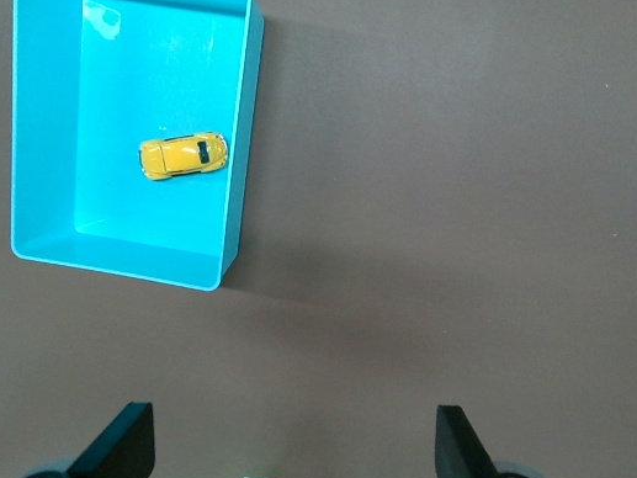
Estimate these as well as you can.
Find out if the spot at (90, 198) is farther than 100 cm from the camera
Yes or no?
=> no
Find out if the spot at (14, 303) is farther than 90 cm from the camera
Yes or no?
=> no
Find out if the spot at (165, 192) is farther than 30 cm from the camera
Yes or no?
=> yes
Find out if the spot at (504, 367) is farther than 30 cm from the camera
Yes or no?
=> yes
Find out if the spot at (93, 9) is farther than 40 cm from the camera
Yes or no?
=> yes
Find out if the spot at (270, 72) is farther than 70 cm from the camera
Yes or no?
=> no
